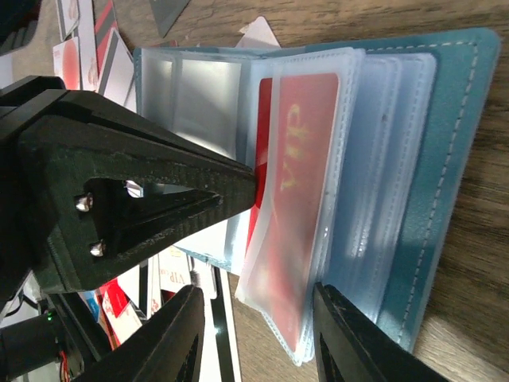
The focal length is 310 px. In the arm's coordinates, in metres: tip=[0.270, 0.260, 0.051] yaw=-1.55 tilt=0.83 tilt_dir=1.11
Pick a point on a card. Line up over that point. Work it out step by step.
Card: at (299, 152)
Going straight down, the gripper lands at: (284, 291)
Gap right in the picture ≈ 0.006 m
Gap up in the picture ≈ 0.046 m
Picture right, in the arm's axes = (cos(yaw), sin(yaw)) = (cos(-1.55), sin(-1.55)) = (0.021, -1.000)
Picture up, in the arm's axes = (-sin(yaw), cos(yaw)) = (1.000, 0.021)
Move = gap right · picture right + gap up · picture up = 0.006 · (0.021, -1.000) + 0.046 · (1.000, 0.021) = (0.046, -0.005) m
Target = tip + move = (0.270, 0.260) + (0.046, -0.005) = (0.316, 0.255) m
Distance to move = √(0.046² + (-0.005)²) = 0.046 m
Lined up already (within 0.02 m)? 0.046 ≥ 0.02, so no
